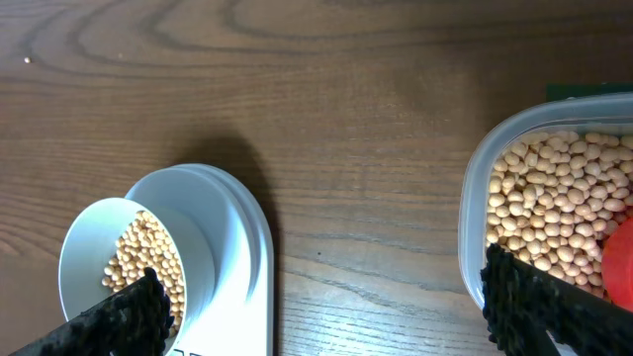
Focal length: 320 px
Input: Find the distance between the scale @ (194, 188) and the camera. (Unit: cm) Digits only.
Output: 25.0
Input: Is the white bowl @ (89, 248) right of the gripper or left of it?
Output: left
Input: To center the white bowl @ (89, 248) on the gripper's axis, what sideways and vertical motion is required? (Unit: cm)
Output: left: 17.4 and down: 8.2
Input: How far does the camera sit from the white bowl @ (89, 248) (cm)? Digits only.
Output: 24.6
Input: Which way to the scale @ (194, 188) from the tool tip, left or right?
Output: left
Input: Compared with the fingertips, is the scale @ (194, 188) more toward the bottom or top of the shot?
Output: top
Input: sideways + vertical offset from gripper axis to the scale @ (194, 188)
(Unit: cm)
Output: left: 9.4 and down: 4.1
